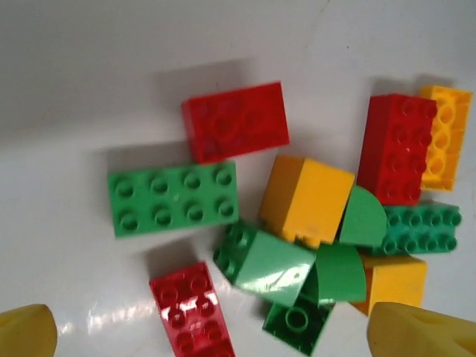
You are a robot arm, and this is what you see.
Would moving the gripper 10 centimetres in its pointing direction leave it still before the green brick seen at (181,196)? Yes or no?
no
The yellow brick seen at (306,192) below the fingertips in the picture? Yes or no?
no
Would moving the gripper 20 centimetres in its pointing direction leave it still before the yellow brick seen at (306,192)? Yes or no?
no
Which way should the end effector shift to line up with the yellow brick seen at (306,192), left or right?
right
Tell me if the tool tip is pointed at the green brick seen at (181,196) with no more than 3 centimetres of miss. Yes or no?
yes
